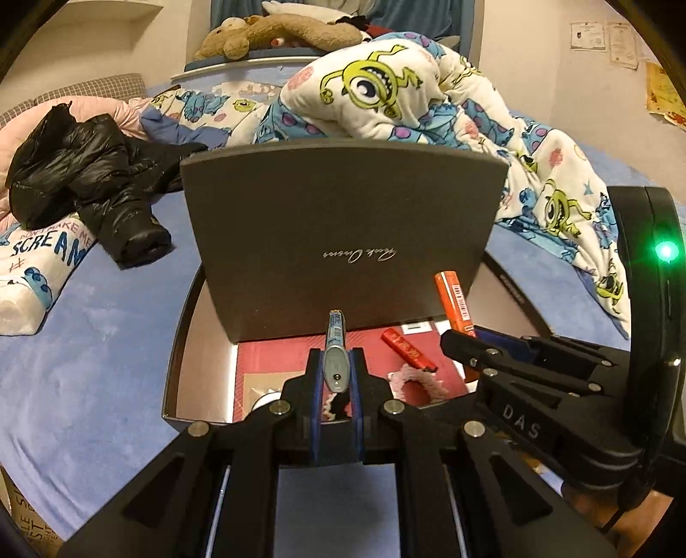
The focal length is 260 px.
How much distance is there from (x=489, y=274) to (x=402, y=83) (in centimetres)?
47.3

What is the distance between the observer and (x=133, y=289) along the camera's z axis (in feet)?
1.157

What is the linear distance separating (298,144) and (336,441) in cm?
21.1

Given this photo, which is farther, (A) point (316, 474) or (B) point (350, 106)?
(B) point (350, 106)

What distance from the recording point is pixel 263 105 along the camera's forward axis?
97.9cm

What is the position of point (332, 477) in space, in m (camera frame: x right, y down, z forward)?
(-0.003, 0.175, 0.197)

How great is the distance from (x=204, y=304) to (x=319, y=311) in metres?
0.123

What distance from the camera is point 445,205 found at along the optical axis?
230mm

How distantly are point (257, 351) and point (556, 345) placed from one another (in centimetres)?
29.2

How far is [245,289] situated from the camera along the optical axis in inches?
9.95

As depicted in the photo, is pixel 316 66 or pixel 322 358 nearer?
pixel 322 358

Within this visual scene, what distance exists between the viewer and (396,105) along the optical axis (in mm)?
486

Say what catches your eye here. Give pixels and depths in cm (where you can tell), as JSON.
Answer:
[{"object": "blue lighter", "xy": [335, 348], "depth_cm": 11.5}, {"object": "bed sheet", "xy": [86, 343]}, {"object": "black jacket", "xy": [86, 171]}]

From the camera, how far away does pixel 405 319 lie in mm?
329

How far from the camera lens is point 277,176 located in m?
0.191

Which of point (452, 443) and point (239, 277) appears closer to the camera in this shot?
point (452, 443)

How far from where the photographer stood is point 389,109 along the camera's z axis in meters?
0.498

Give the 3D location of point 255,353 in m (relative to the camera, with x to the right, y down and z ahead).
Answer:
(-0.095, 0.078, 0.292)
